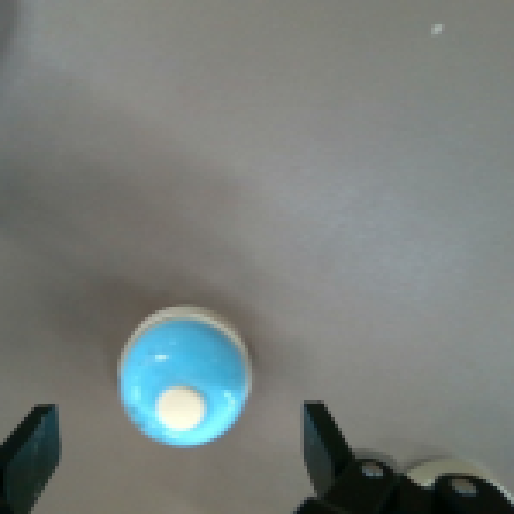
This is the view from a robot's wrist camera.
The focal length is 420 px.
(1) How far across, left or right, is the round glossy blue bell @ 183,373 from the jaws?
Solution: 1 millimetre right.
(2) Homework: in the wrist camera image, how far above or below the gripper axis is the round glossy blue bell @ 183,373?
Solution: Roughly 10 millimetres up.
